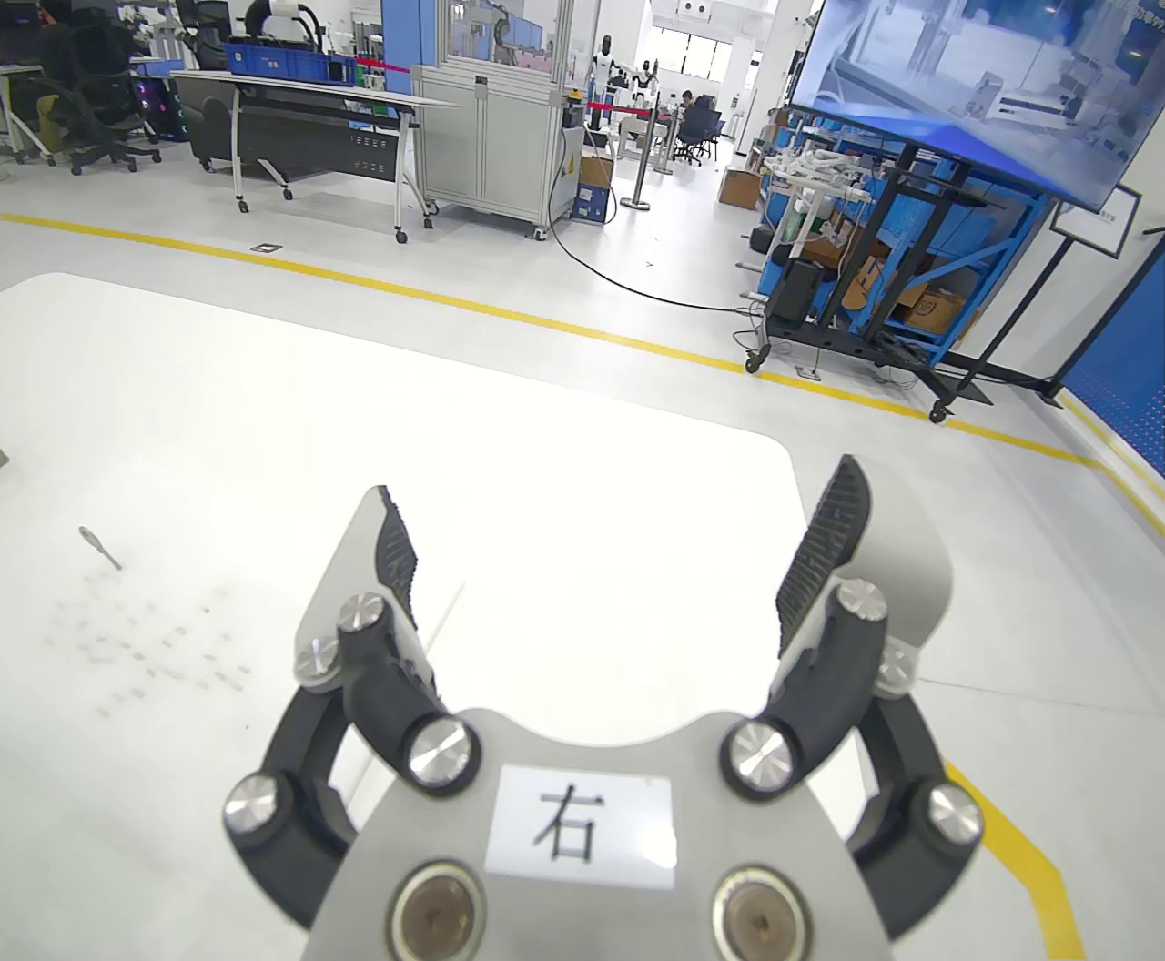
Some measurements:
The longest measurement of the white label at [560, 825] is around 2.2 centimetres.
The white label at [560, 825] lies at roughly 5.0 centimetres from the camera.
